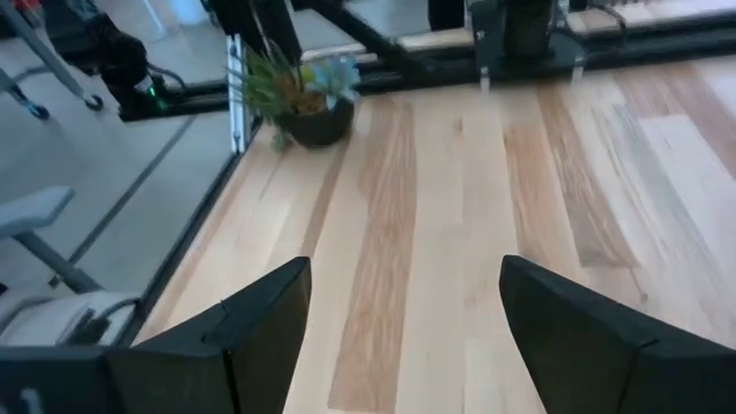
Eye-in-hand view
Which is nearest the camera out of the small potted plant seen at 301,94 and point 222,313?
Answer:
Point 222,313, it seems.
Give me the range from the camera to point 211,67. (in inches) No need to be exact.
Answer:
Point 211,67 sits about 114 in away.
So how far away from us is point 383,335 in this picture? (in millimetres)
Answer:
That's 277 mm.
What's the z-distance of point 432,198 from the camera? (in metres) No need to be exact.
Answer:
0.36 m.
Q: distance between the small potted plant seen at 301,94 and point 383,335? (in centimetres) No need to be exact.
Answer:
About 26 cm.
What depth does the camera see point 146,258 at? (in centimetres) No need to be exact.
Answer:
160 cm, roughly.
